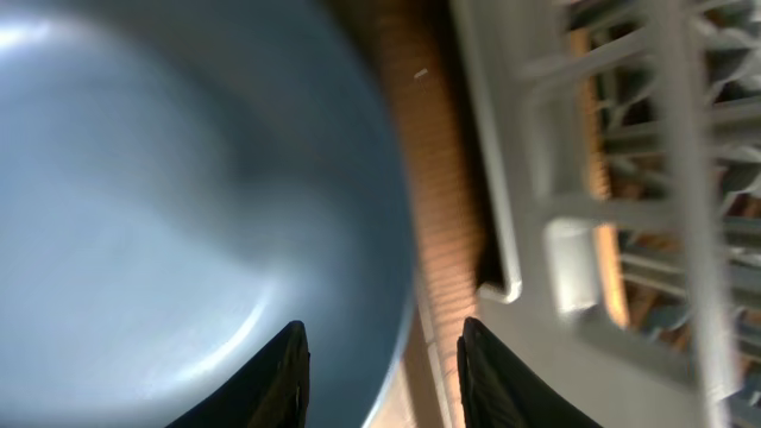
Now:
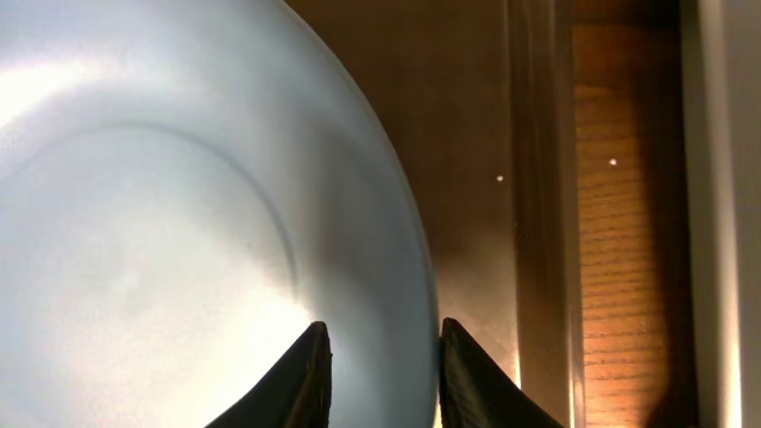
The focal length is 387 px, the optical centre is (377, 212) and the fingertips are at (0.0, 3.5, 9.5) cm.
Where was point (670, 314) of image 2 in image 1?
[476, 186]
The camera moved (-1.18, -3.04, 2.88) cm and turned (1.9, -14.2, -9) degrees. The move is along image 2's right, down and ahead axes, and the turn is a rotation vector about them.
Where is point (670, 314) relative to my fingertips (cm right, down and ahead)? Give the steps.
Match in image 1: (476, 186)
Lens distortion: small
Without the rotation = (476, 186) rotated by (-1.9, 14.2, 9) degrees = (589, 222)
Parallax in y = 222 - 314 = -92 px
Pixels from centre = 222 - 212 = 10 px
Depth = (focal length × move down - pixels from centre × move ahead) / parallax = (387 × (-3.04) - 10 × 2.88) / (-92) = (-1176.48 - 28.8) / (-92) = -1205.28 / (-92) = 13.1 cm
Right of the camera = (x - centre x) × depth / focal length = (670 - 377) × 13.1 / 387 = 9.9 cm
Down from the camera = (y - centre y) × depth / focal length = (314 - 212) × 13.1 / 387 = 3.5 cm
From the fingertips = (right, down, depth) - fingertips = (9.9, 3.5, 13.1) - (0.0, 3.5, 9.5) = (9.9, 0.0, 3.6) cm
If I closed now, would that point be between the fingertips? no
